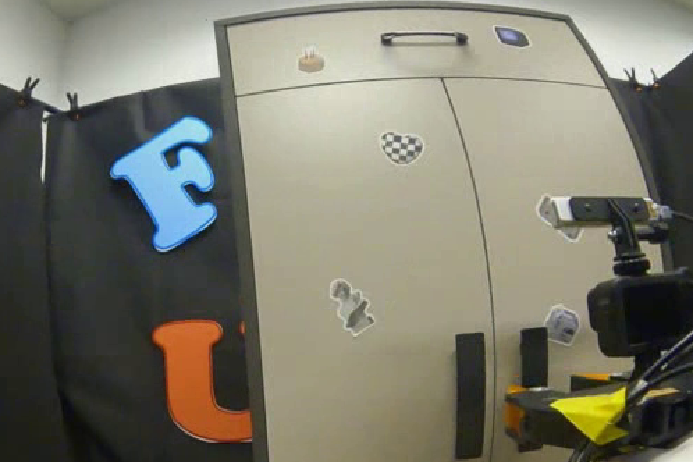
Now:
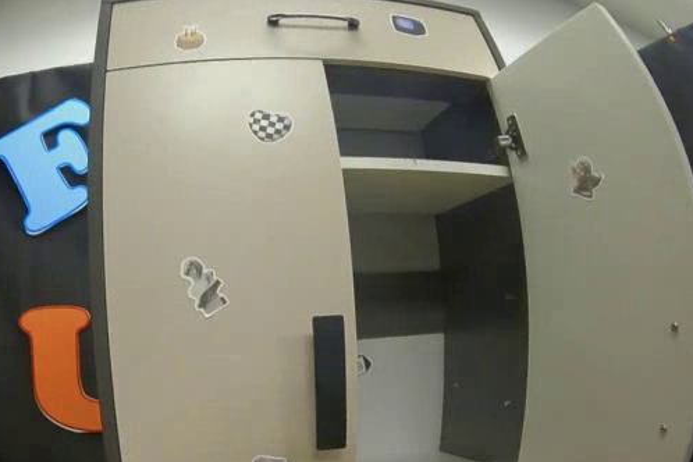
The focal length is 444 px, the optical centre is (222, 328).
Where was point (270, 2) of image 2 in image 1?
[380, 19]
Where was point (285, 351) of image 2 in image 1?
[430, 367]
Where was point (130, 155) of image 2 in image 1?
[269, 179]
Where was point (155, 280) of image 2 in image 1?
[304, 301]
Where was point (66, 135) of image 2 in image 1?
[186, 154]
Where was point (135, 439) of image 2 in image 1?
[282, 450]
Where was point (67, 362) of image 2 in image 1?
[201, 375]
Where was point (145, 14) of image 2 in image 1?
[261, 37]
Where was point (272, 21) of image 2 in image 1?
[386, 40]
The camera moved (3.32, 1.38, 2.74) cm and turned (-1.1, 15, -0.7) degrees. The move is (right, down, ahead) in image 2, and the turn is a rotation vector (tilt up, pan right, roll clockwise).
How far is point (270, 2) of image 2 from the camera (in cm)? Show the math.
Match in image 1: (380, 19)
Lens distortion: too large to triangulate
Depth by eye ≈ 42.4 cm
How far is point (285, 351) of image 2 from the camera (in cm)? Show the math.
Match in image 1: (430, 367)
Lens distortion: too large to triangulate
Depth by eye ≈ 44.6 cm
